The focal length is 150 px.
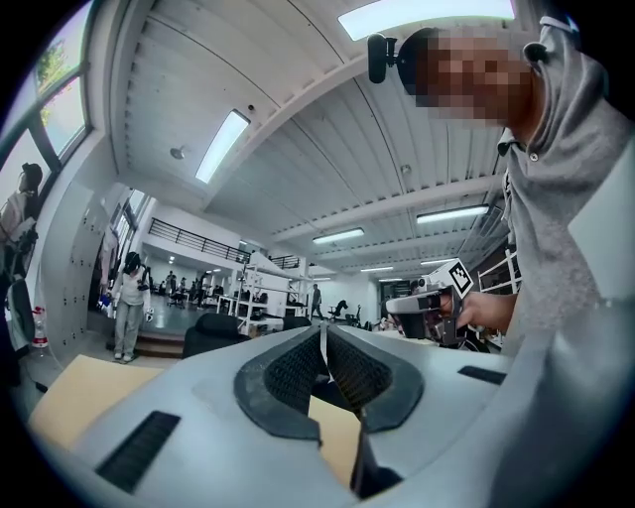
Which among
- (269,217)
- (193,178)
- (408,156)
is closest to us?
(408,156)

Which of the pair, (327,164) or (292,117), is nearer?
(292,117)

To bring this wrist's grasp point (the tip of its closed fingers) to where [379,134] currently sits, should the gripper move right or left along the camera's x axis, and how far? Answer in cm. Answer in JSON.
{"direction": "right", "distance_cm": 63.1}

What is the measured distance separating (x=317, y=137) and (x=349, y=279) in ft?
13.670

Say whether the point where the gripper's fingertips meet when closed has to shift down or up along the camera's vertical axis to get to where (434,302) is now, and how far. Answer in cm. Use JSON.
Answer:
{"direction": "down", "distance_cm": 3.1}

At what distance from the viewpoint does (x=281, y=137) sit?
143.3cm

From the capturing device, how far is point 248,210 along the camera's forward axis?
2.873 meters

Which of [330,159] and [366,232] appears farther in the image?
[366,232]

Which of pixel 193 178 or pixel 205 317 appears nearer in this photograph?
pixel 205 317

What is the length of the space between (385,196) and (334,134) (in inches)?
52.44

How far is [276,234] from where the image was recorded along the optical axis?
12.597ft

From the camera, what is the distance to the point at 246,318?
8.769ft

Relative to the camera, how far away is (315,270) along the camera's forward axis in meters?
4.777

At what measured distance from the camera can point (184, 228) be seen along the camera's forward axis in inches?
214.20

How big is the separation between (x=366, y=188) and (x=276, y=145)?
1.408m

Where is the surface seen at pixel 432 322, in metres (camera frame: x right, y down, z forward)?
(0.205, 0.129, 0.224)

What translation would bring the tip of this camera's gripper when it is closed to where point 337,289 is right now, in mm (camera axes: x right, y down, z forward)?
(572, 1172, 4864)

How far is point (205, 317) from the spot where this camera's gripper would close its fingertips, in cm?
122.9

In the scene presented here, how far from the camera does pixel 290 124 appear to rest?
1285 millimetres

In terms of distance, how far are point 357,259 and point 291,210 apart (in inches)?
100.57

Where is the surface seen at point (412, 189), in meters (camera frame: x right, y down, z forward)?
(1.421, -0.998, 2.018)

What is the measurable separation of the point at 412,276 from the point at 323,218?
11.501 feet

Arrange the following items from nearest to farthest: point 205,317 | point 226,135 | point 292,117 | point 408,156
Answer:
point 205,317 → point 226,135 → point 292,117 → point 408,156

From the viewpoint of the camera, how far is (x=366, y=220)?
299.8cm

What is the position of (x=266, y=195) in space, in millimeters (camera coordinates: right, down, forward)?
(-943, -996, 2431)

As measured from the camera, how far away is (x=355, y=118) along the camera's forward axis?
3.900 ft

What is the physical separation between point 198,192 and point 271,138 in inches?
75.59
